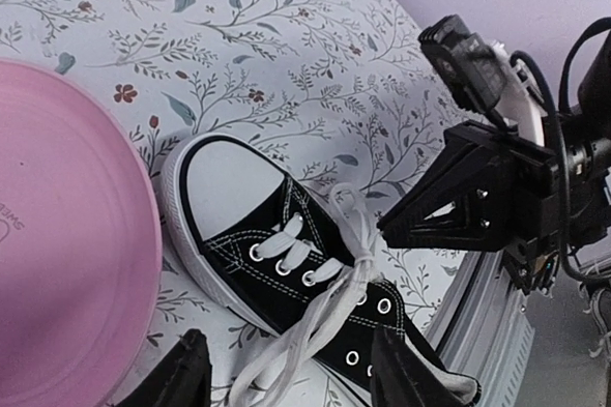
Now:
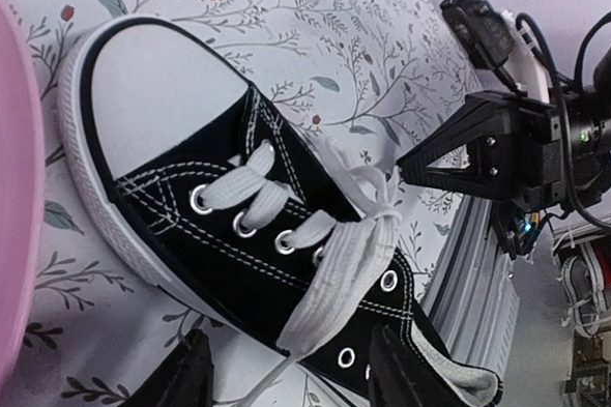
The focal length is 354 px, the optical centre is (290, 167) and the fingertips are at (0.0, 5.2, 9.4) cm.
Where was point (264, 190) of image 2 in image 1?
[295, 245]
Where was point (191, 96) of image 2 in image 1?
[248, 189]
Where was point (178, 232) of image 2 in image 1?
[242, 272]
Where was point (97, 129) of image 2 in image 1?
[192, 212]
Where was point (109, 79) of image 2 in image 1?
[197, 181]
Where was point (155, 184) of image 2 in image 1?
[229, 244]
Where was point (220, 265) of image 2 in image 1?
[267, 293]
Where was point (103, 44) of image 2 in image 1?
[191, 157]
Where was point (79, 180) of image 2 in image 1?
[178, 241]
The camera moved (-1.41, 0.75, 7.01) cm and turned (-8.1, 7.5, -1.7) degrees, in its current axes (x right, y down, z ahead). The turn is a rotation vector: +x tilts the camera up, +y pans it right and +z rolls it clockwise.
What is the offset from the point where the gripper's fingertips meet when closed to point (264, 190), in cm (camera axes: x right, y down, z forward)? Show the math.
Same point in image 1: (295, 245)
Lens distortion: small
Without the rotation = (295, 245) rotated by (8.1, -7.5, 1.7) degrees = (247, 194)
Parallax in x = 247 - 264 = -17 px
Pixels from centre = 247 - 290 = -43 px
Depth = (focal length * move right - pixels from centre * move ahead) / parallax = (354 * (-1.41) - (-43) * 7.01) / (-17) = (-499.14 - (-301.43)) / (-17) = -197.71 / (-17) = 11.6 cm
Right of the camera = (x - centre x) * depth / focal length = (264 - 290) * 11.6 / 354 = -0.9 cm
Down from the camera = (y - centre y) * depth / focal length = (190 - 167) * 11.6 / 354 = 0.8 cm
Offset = (right, down, depth) - fingertips = (-0.9, 0.8, 11.6) - (0.0, 5.2, 9.4) = (-0.9, -4.4, 2.2) cm
Is that point where the fingertips would close? no
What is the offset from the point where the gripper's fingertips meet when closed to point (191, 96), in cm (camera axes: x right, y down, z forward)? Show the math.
Same point in image 1: (248, 189)
Lens distortion: small
Without the rotation = (248, 189) rotated by (8.1, -7.5, 1.7) degrees = (200, 137)
Parallax in y = 137 - 96 = 41 px
Pixels from centre = 137 - 167 = -30 px
Depth = (focal length * move down - pixels from centre * move ahead) / parallax = (354 * 0.75 - (-30) * 7.01) / 41 = (265.5 - (-210.3)) / 41 = 475.8 / 41 = 11.6 cm
Right of the camera ~ -3.4 cm
Down from the camera ~ -2.4 cm
Offset = (right, down, depth) - fingertips = (-3.4, -2.4, 11.6) - (0.0, 5.2, 9.4) = (-3.4, -7.6, 2.2) cm
Is that point where the fingertips would close? no
